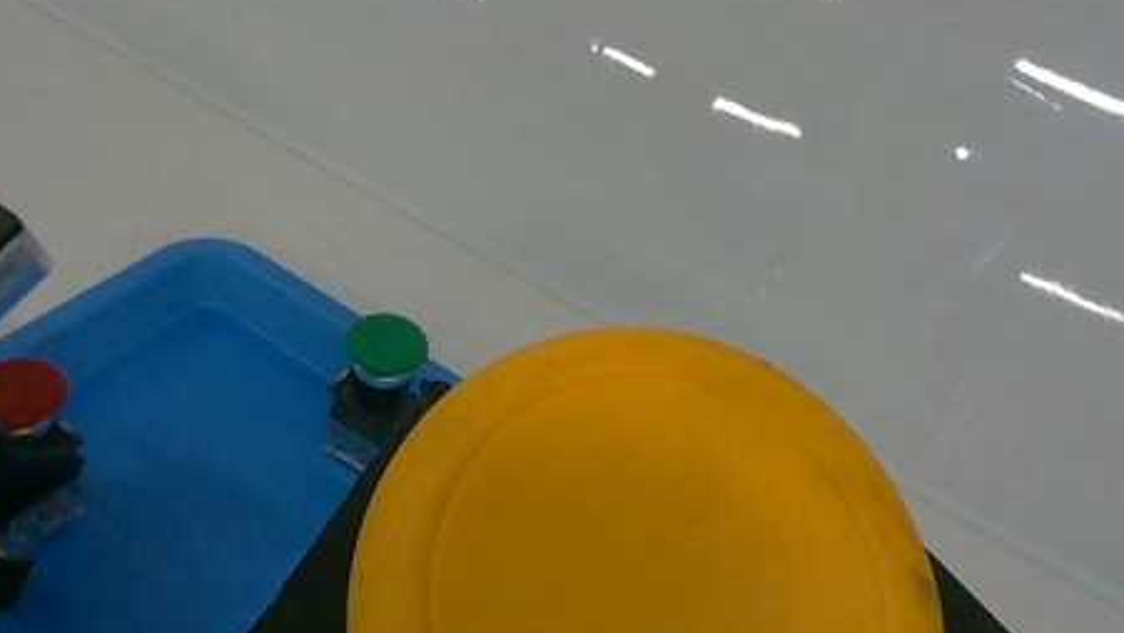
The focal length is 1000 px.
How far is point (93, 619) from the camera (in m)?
0.386
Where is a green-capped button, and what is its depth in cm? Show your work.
Pixel: (390, 345)
Edges: (347, 351), (427, 351)
Span in the image = 427 - 347 = 80 px
Real span: about 3.5 cm
Distance from the camera = focal length * real span / span in the image = 1000 * 3.5 / 80 = 43.8 cm
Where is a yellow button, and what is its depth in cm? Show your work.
Pixel: (639, 561)
Edges: (357, 554), (923, 554)
Span in the image = 923 - 357 = 566 px
Real span: about 4.0 cm
Distance from the camera = focal length * real span / span in the image = 1000 * 4.0 / 566 = 7.1 cm
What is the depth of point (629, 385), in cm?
7.2
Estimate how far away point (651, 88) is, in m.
0.613
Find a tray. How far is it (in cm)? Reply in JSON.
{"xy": [200, 357], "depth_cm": 51.8}
